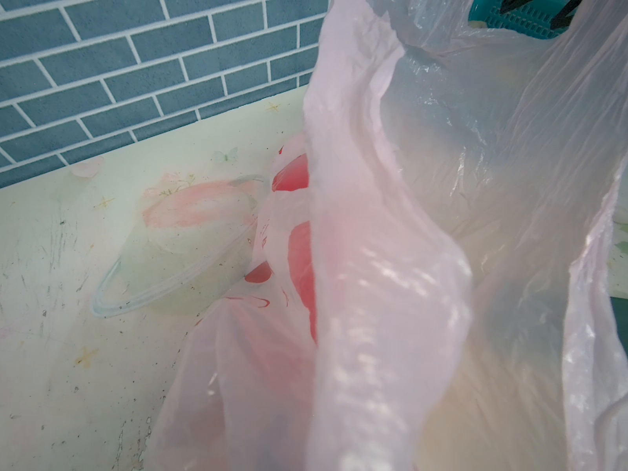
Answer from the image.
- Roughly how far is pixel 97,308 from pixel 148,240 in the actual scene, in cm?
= 9.7
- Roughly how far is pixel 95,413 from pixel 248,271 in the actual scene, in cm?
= 19.8
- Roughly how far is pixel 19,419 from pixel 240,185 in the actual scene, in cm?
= 34.1
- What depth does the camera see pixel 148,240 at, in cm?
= 33.2
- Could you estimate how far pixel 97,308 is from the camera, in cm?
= 27.7
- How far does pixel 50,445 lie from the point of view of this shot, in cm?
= 20.5
